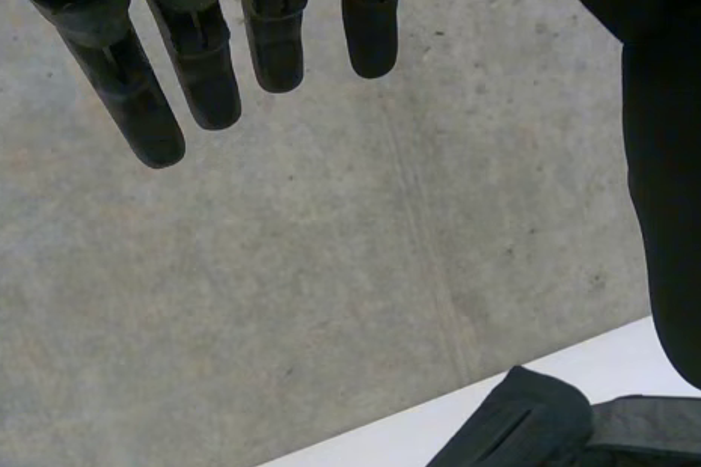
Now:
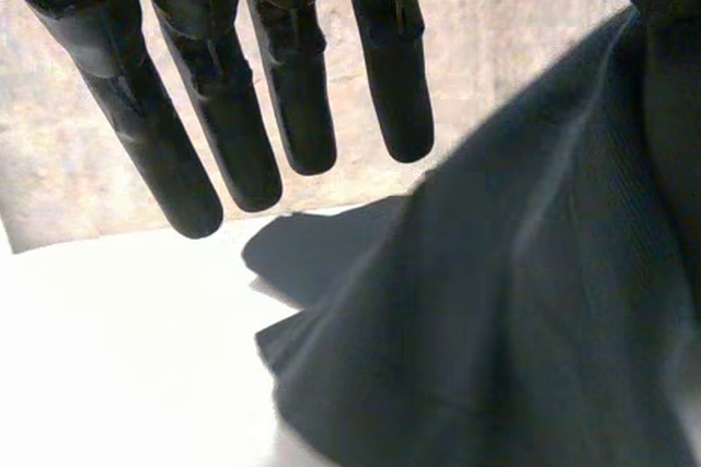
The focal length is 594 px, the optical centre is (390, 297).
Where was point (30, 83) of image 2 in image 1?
[20, 397]
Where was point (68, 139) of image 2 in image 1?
[63, 438]
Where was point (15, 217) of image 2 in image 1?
out of view
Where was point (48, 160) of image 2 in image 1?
[46, 462]
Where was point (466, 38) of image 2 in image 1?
[421, 268]
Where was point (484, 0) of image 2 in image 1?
[431, 235]
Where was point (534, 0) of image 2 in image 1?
[473, 225]
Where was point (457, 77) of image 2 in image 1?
[420, 301]
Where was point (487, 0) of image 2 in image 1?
[433, 234]
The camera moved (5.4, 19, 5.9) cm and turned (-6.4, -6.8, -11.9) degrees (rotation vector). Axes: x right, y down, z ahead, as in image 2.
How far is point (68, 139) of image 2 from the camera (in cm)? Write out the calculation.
Same point in image 1: (63, 438)
Lens distortion: small
Without the rotation = (63, 438) rotated by (6.4, 6.8, 11.9) degrees = (139, 306)
Parallax in y = 306 - 139 = 167 px
Pixels from centre = 306 - 297 = 9 px
Depth = (focal length * move down - pixels from centre * move ahead) / parallax = (594 * 19 - 9 * 5.9) / 167 = (11286 - 53.1) / 167 = 11232.9 / 167 = 67.3 cm
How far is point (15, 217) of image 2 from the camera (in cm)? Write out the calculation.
Same point in image 1: out of view, so can't triangulate
Depth by eye ≈ 68.2 cm
